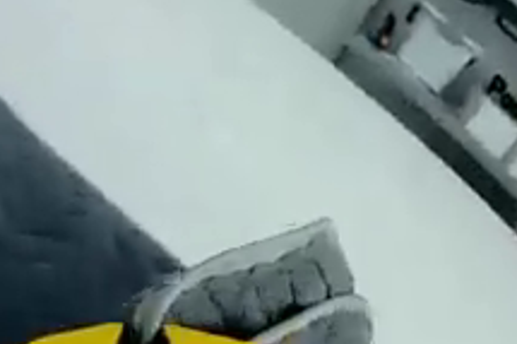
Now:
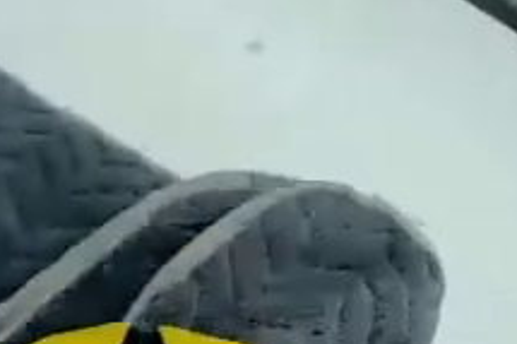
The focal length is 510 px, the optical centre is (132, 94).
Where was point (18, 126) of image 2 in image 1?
[9, 147]
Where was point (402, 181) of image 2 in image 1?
hidden
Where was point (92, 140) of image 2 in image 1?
[69, 175]
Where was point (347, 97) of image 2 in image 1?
[275, 183]
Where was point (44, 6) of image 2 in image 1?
[34, 44]
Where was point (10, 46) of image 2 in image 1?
[3, 74]
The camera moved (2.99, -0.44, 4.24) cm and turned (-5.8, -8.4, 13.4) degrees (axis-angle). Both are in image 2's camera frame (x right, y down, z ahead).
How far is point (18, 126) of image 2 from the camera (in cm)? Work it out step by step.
Match in image 1: (9, 147)
Lens distortion: small
Corrected for the turn = (9, 147) rotated by (5.8, 8.4, -13.4) degrees = (95, 113)
Disparity in x = 95 - 18 = 77 px
Pixels from centre = 95 - 132 = -37 px
Depth = (focal length * move right - pixels from centre * move ahead) / disparity = (510 * 2.99 - (-37) * 4.24) / 77 = (1524.9 - (-156.88)) / 77 = 1681.78 / 77 = 21.8 cm
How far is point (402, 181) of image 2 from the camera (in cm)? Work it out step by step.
Match in image 1: hidden, so can't triangulate
Estimated depth ≈ 27.4 cm
